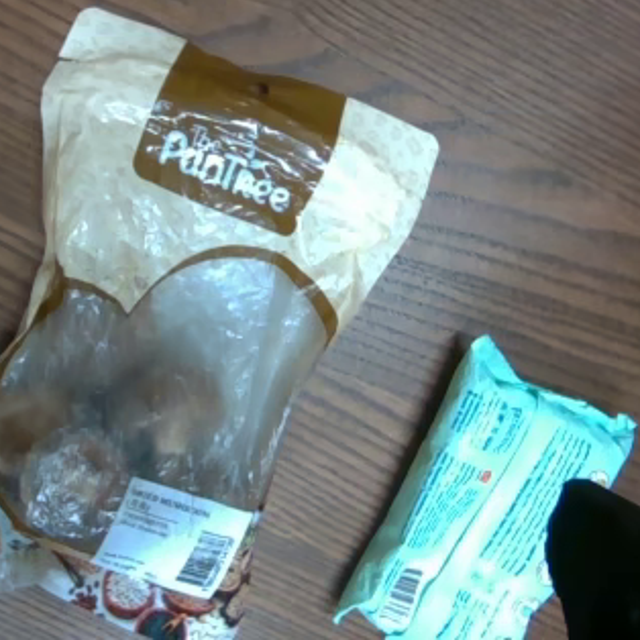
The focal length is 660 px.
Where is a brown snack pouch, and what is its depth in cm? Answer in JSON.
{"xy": [237, 182], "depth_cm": 25.3}
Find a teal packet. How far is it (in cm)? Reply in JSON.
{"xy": [451, 581], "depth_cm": 26.3}
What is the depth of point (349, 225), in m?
0.264
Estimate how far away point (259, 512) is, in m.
0.250
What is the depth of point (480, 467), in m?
0.256
